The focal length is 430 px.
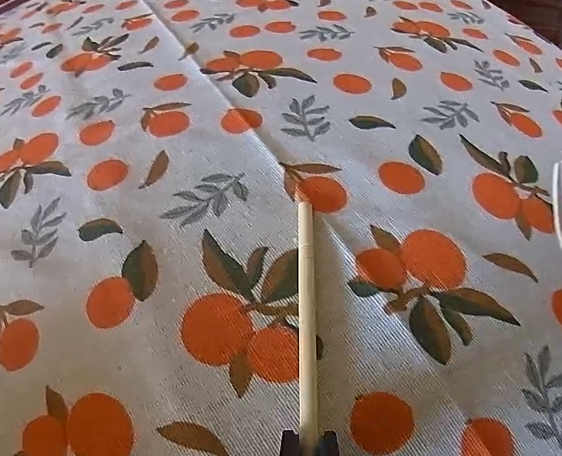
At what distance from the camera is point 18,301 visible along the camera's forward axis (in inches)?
6.00

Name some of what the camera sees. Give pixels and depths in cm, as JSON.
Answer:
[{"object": "table", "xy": [101, 157], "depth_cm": 20.1}, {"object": "chopstick", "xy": [307, 352], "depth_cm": 13.3}]

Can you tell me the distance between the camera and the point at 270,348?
0.138 m

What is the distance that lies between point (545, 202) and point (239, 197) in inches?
5.65

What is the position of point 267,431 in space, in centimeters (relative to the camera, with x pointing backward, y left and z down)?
(-12.1, 0.5, 6.2)

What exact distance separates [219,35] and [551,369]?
0.273 m

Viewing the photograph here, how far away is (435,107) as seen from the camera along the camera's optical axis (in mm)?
222

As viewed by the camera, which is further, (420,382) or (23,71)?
(23,71)

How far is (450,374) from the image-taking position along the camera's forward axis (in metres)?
0.130

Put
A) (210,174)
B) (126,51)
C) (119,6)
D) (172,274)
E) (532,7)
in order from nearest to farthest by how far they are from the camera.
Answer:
(172,274), (210,174), (126,51), (119,6), (532,7)

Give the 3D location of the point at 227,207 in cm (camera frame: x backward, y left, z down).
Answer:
(-17.6, 2.2, -0.9)

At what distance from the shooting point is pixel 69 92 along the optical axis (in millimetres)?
244

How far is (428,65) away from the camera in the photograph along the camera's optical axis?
0.252 metres

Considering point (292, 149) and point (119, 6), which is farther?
point (119, 6)

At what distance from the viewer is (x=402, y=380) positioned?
130 millimetres

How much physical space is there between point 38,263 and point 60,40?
23.9 cm

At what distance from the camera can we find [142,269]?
0.158 metres

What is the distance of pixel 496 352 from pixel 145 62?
0.842ft
